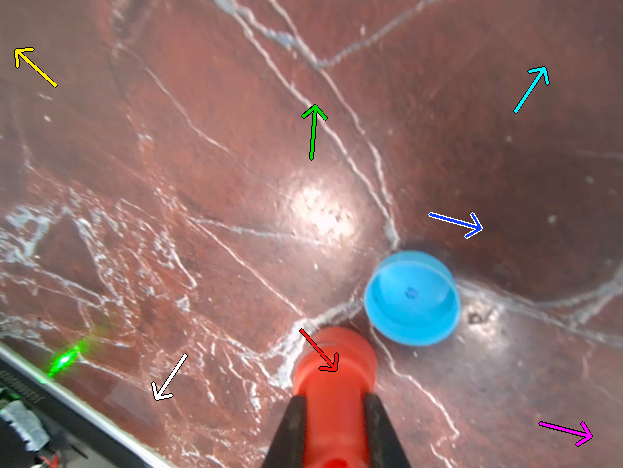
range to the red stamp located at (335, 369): 8.9 cm
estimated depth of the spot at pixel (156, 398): 17.1 cm
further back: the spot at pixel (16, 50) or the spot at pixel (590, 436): the spot at pixel (16, 50)
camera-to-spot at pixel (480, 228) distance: 7.6 cm
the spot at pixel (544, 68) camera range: 6.0 cm
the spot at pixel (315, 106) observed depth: 8.1 cm
